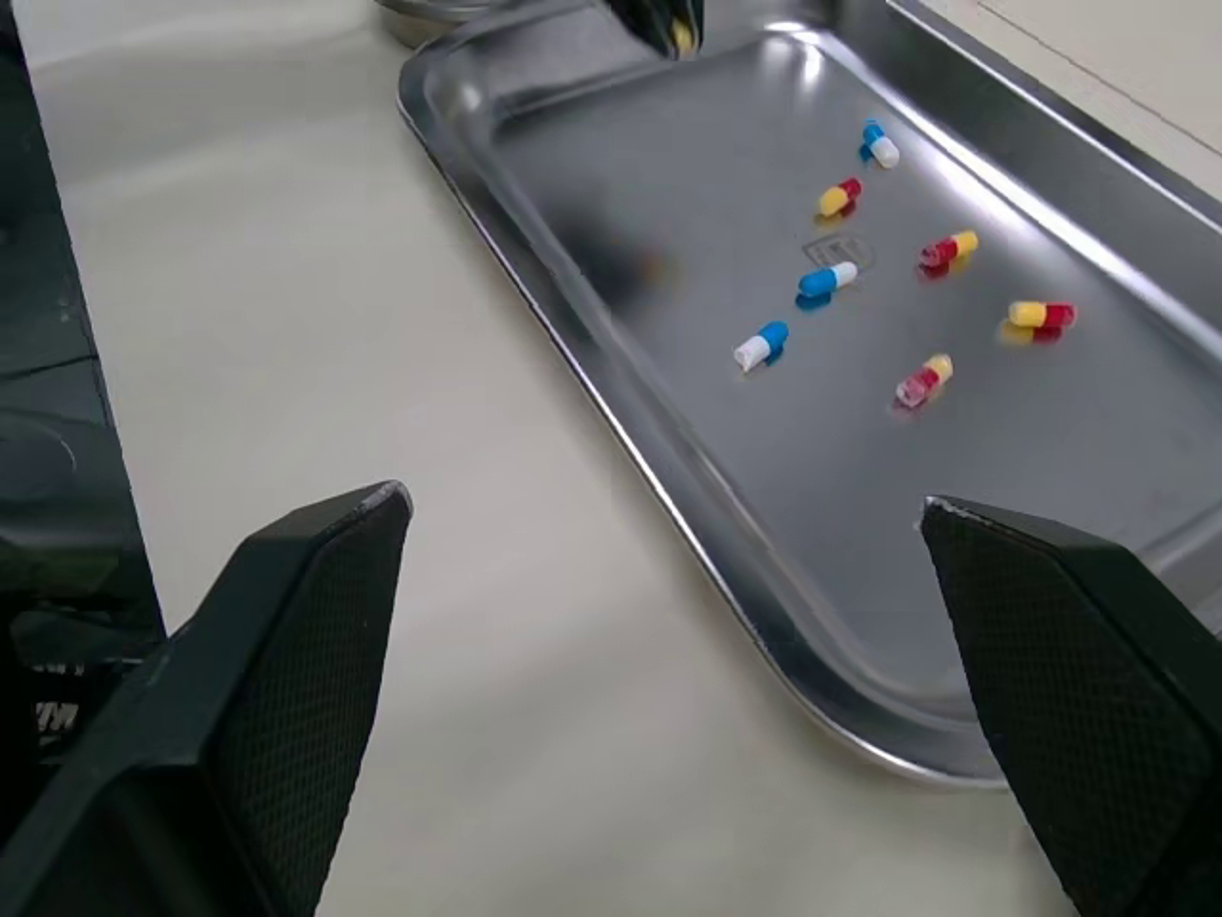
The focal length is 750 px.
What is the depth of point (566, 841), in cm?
15.5
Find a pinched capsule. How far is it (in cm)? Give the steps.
Pixel: (930, 377)
Endpoints: (902, 404), (948, 358)
Span in the image = √((948 − 902)² + (404 − 358)²) = 65 px
Physical span ≈ 2.0 cm
Depth = focal length × physical span / span in the image = 750 × 2.0 / 65 = 23.1 cm
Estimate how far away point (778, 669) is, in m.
0.15
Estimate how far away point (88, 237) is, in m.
0.26
